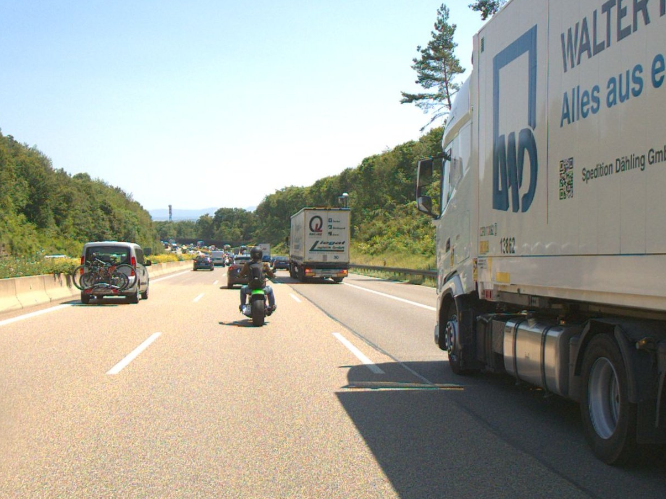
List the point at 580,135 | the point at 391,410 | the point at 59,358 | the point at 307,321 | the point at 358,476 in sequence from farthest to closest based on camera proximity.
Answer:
the point at 307,321 → the point at 59,358 → the point at 391,410 → the point at 580,135 → the point at 358,476

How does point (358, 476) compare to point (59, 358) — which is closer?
point (358, 476)

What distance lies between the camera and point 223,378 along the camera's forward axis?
10.6 meters

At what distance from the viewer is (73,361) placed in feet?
39.6

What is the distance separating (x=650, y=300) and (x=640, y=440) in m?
0.94

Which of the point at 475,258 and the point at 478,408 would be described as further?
the point at 475,258

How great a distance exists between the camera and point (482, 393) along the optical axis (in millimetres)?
9872

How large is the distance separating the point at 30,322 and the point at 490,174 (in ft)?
40.4

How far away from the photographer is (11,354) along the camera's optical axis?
12.9m

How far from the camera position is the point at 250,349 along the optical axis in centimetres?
1398

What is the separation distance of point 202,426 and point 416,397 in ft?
9.00

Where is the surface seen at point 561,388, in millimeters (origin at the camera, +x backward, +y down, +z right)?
(-8270, 1206, 2066)

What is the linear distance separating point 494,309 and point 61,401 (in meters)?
5.02

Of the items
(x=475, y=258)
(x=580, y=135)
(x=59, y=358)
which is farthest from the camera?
(x=59, y=358)

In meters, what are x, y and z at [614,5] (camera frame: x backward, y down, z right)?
(-6.74, -1.71, 2.07)

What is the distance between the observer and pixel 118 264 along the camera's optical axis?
84.2ft

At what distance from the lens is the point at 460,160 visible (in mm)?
12205

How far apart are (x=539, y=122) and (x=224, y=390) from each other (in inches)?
167

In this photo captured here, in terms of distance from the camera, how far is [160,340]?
15.1 metres

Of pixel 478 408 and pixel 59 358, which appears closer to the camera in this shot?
pixel 478 408

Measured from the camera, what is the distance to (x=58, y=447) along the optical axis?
668cm

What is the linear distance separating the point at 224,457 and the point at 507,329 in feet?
14.5

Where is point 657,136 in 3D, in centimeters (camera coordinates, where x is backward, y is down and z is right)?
(-602, -70, 212)
